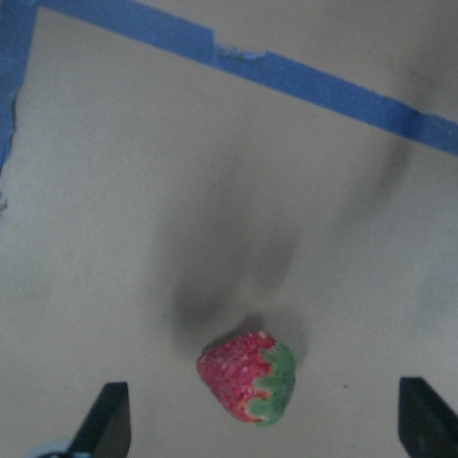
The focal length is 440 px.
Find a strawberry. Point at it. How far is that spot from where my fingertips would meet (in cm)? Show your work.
Where the fingertips would meet: at (261, 390), depth ≈ 16.0 cm
Strawberry: at (246, 371), depth ≈ 15.1 cm
Ahead = object depth - fingertip depth = 15.1 - 16.0 = -0.9 cm
Right of the fingertips ≈ -0.6 cm
Down from the fingertips ≈ -1.0 cm
Distance = √(ahead² + right² + down²) = √((-0.9)² + (-0.6)² + (-1.0)²) = 1.5 cm
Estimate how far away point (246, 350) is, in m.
0.156
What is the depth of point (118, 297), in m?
0.164
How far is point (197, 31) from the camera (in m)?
0.130
